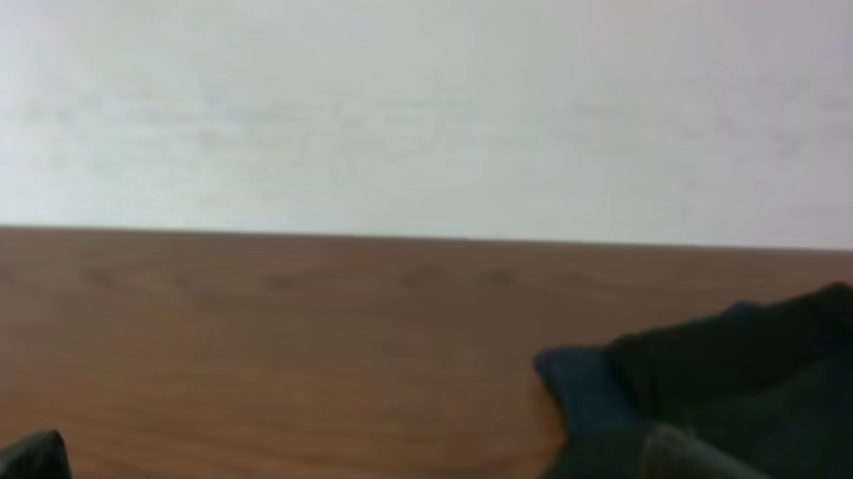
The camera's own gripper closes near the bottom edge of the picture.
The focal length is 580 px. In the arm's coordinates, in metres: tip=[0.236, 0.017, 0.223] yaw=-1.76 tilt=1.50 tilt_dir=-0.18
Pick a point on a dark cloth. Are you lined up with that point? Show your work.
Dark cloth: pixel (713, 360)
Where the gripper would land, going straight down: below the picture
Gap right in the picture ~ 0.241 m
Gap up in the picture ~ 0.249 m
Picture right, in the arm's axes = (cos(yaw), sin(yaw)) = (cos(-1.76), sin(-1.76)) = (-0.188, -0.982)
Picture up, in the arm's axes = (-sin(yaw), cos(yaw)) = (0.982, -0.188)
Move = gap right * picture right + gap up * picture up = 0.241 * (-0.188, -0.982) + 0.249 * (0.982, -0.188) = (0.199, -0.283) m
Goal = tip + move = (0.236, 0.017) + (0.199, -0.283) = (0.435, -0.266) m
Distance to move = sqrt(0.199**2 + (-0.283)**2) = 0.346 m
Lined up (within 0.02 m)? 0.346 >= 0.02, so no
